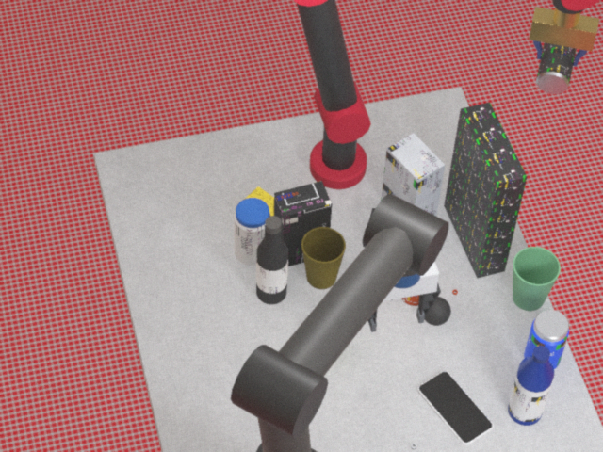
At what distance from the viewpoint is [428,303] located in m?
2.879

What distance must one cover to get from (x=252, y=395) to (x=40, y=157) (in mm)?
2229

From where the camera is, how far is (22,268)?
422.9 centimetres

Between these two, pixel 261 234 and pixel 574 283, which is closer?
pixel 261 234

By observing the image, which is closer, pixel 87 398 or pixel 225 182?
pixel 225 182

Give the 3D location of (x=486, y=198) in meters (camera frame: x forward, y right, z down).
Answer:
(2.946, 0.345, -0.052)

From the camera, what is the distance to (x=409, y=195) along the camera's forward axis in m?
3.101

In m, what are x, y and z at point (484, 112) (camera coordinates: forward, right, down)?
(2.968, 0.344, -0.213)

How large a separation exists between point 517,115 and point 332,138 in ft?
5.246

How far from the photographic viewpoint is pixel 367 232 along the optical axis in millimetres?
2653

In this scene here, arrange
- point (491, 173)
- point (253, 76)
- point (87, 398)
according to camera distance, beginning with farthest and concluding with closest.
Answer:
1. point (253, 76)
2. point (87, 398)
3. point (491, 173)

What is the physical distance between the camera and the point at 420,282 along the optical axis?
9.156 feet

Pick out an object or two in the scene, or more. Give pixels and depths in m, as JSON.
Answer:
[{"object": "box", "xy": [414, 173], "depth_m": 3.048}]

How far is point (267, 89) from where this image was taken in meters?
4.622

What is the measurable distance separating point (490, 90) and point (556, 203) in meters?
0.439

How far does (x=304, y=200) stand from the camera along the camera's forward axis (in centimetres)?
300.1

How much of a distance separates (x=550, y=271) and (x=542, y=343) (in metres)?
0.189

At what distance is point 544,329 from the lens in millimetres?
2909
